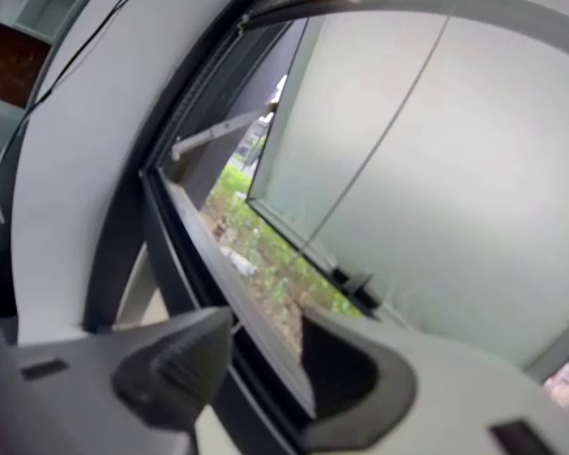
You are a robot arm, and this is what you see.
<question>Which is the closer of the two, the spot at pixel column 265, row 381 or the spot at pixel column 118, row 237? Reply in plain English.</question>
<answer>The spot at pixel column 265, row 381 is closer.</answer>
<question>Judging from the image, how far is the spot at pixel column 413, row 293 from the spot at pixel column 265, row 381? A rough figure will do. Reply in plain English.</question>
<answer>Close to 0.33 m.</answer>
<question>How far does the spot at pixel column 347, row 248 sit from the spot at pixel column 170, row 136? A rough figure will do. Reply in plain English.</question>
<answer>I'd say 0.45 m.</answer>
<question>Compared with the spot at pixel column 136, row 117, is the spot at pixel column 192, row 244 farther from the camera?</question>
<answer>no</answer>
